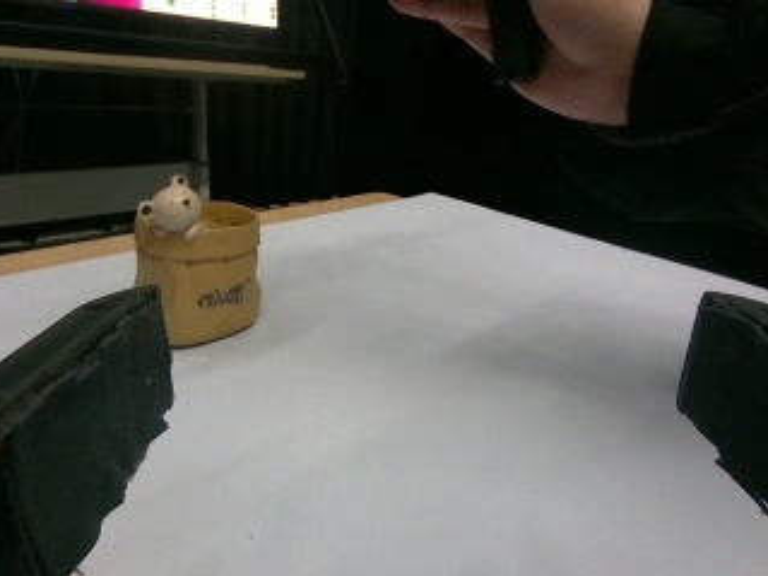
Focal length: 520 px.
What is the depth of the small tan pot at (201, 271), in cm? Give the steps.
Physical span: about 7.3 cm
Opposite edges: (136, 274), (253, 274)
Span in pixels = 253 - 136 = 117 px
Distance = focal length * physical span / span in pixels = 520 * 7.3 / 117 = 32.4 cm
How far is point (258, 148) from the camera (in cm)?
219.9
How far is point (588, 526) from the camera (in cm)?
23.6
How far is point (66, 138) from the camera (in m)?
1.871
